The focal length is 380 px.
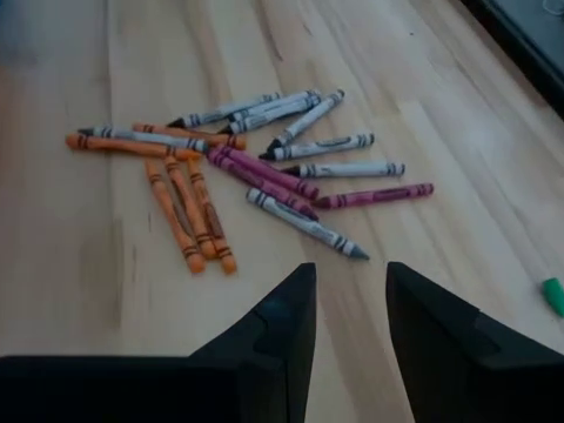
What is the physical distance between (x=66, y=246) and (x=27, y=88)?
5.94 inches

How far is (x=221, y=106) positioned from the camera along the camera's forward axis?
0.309m

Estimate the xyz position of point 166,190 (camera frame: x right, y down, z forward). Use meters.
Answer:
(-0.075, -0.013, 0.257)

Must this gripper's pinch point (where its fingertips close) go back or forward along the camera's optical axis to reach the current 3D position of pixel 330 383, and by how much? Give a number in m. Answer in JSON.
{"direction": "forward", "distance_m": 0.093}

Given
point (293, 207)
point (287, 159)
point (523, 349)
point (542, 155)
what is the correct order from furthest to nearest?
1. point (542, 155)
2. point (287, 159)
3. point (293, 207)
4. point (523, 349)

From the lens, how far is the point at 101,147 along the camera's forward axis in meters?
0.277

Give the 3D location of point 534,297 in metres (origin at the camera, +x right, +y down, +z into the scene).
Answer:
(0.164, 0.056, 0.235)

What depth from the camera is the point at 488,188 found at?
28.4 cm

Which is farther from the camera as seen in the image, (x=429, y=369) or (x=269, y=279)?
(x=269, y=279)

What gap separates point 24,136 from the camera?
0.282 m

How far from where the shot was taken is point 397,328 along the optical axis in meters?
0.091

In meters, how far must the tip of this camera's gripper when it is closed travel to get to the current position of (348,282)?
0.130

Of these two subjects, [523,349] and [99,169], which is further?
[99,169]

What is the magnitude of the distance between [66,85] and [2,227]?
0.131m

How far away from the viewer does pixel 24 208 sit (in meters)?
0.250

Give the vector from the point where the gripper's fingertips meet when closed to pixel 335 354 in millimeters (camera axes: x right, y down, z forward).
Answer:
(10, 60, 101)

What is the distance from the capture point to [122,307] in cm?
21.8

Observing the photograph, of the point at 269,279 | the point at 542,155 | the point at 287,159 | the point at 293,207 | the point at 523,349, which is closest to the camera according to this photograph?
the point at 523,349

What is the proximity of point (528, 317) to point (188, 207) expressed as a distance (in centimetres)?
22.6

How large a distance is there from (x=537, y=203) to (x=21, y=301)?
347 millimetres

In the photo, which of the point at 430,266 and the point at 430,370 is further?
the point at 430,266

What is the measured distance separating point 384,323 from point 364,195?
89mm

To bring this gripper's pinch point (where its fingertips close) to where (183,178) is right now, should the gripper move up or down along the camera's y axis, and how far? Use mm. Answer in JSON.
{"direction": "up", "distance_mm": 42}

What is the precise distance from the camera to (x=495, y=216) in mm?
269

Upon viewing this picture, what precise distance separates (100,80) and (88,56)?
3.3cm

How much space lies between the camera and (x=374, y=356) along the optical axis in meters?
0.210

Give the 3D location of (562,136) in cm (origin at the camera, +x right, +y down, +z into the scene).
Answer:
(25.2, -6.7, 32.4)
